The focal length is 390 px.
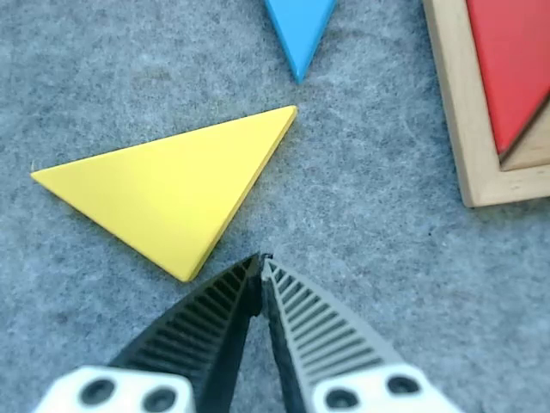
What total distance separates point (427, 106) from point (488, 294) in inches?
2.45

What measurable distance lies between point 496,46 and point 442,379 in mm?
102

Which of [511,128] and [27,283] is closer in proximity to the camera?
[511,128]

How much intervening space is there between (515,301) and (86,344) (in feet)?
0.460

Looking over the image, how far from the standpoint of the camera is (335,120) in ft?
0.423

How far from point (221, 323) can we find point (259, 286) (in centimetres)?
2.5

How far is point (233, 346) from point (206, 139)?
0.064m

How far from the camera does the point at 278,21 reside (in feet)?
0.407

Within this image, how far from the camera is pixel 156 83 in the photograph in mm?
136

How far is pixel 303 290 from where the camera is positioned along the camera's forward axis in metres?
0.101

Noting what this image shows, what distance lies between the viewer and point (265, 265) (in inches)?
4.73

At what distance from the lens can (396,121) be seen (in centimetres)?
12.7

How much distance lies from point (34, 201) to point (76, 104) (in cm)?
3.8

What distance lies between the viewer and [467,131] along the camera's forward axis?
0.116m

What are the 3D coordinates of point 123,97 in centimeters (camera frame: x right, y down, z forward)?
(-5.3, -3.9, 13.7)

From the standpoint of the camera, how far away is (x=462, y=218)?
123 mm

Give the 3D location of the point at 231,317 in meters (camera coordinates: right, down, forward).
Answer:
(-0.011, 0.027, 0.096)

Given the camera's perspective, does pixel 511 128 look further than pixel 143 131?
No

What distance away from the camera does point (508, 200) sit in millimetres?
114

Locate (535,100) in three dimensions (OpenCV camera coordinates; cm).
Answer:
(7.6, -3.1, 11.3)
